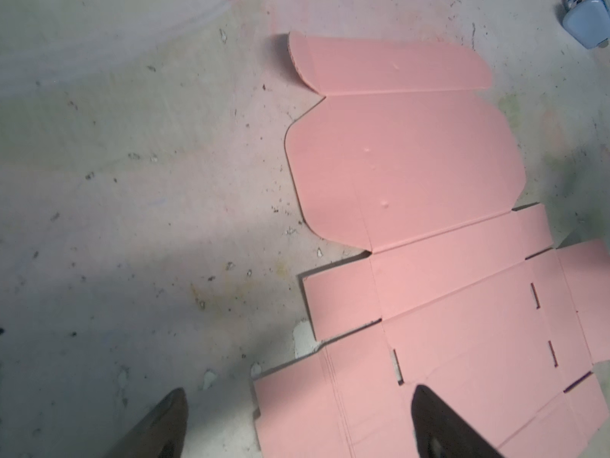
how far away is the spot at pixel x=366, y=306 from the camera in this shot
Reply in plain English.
The camera sees the spot at pixel x=366, y=306 at a depth of 0.157 meters.

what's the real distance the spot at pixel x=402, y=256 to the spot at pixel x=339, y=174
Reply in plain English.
From the spot at pixel x=402, y=256 to the spot at pixel x=339, y=174 it is 0.067 meters.

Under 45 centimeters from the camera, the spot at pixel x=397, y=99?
yep

